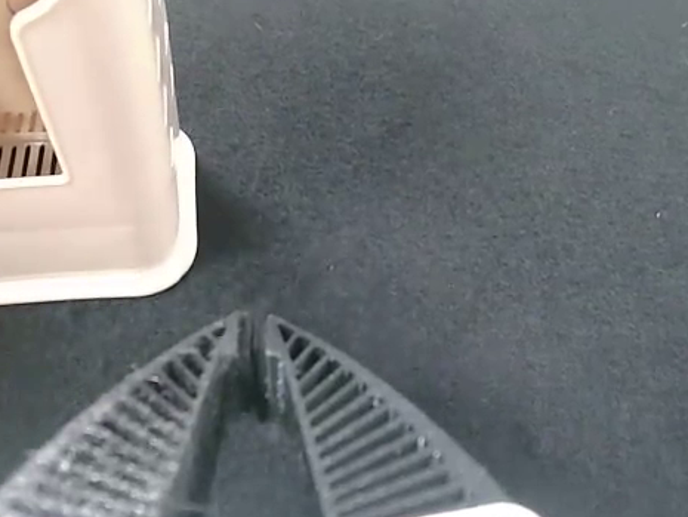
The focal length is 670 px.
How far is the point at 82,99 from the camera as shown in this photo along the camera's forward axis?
0.143 m

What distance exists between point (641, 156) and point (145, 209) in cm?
17.9

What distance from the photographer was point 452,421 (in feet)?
0.638

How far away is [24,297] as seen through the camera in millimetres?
195

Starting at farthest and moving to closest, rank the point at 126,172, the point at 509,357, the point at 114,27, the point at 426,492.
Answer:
the point at 509,357 > the point at 126,172 > the point at 114,27 > the point at 426,492

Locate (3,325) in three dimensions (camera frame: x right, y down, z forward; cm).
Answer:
(-9.9, 2.0, 19.2)

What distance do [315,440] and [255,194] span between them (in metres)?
0.139

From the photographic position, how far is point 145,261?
0.657 ft

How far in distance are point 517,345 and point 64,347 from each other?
0.437 feet

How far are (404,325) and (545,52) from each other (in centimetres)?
14.1

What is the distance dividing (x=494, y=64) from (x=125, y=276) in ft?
0.550

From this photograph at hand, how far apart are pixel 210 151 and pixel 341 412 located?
15.2cm

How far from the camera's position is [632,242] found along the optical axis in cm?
23.2

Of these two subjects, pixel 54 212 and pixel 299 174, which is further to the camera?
pixel 299 174

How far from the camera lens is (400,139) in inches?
9.70

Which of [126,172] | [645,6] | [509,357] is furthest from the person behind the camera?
[645,6]

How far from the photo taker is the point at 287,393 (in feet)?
0.377

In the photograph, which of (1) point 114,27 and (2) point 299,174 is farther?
(2) point 299,174

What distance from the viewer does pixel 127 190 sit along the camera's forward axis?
0.170 meters

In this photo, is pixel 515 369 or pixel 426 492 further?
pixel 515 369

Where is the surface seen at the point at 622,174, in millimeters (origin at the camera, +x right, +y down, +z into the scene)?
(99, -30, 247)

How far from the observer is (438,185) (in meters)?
0.237

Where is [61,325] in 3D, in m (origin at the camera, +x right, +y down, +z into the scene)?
(-0.083, 0.020, 0.194)
